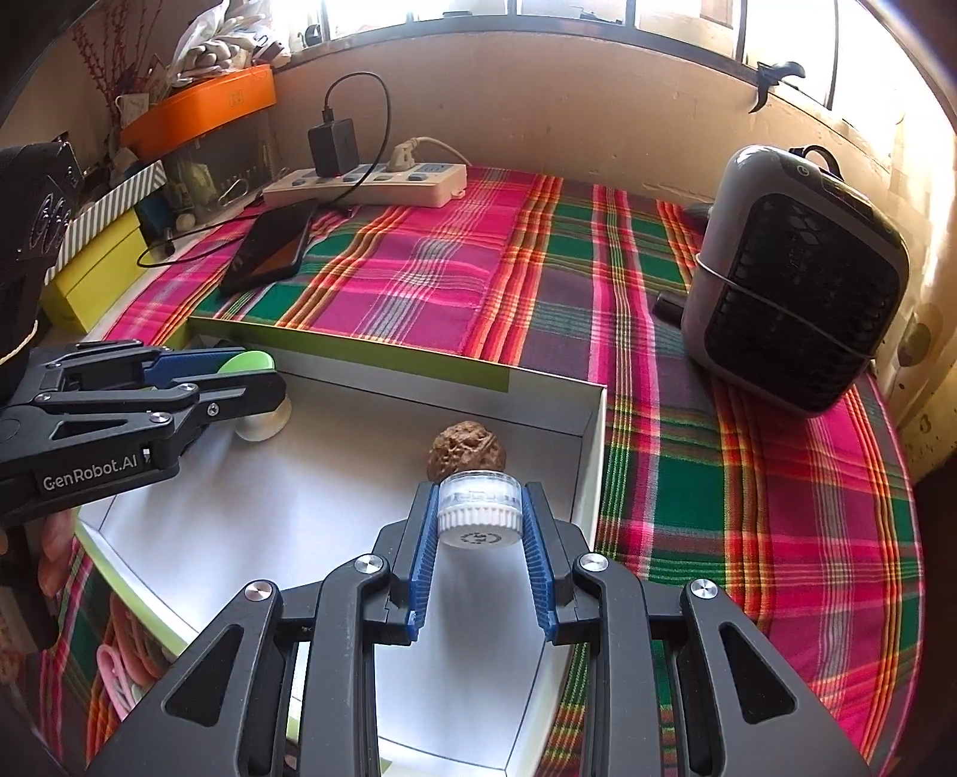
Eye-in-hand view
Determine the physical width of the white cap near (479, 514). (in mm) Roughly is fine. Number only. 25
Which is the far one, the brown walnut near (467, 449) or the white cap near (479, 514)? brown walnut
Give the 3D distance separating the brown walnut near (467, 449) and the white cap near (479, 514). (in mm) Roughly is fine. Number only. 31
